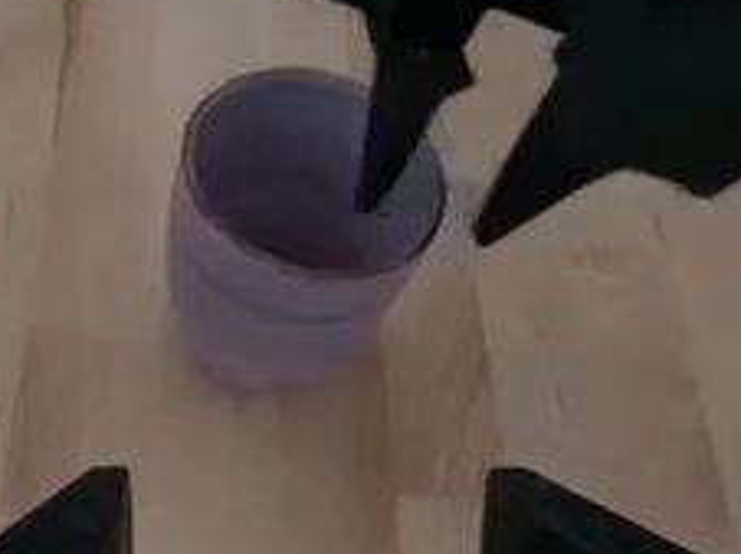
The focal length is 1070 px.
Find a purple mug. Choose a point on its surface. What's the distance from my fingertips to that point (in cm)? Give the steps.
Where the fingertips would meet: pixel (325, 526), depth ≈ 11.0 cm
Purple mug: pixel (280, 136), depth ≈ 37.5 cm
Ahead = object depth − fingertip depth = 37.5 − 11.0 = 26.5 cm
Right of the fingertips ≈ 0.9 cm
Down from the fingertips ≈ -9.1 cm
Distance = √(ahead² + right² + down²) = √(26.5² + 0.9² + (-9.1)²) = 28.0 cm
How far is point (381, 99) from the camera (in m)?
0.311
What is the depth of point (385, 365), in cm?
43.3
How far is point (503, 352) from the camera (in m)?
0.448
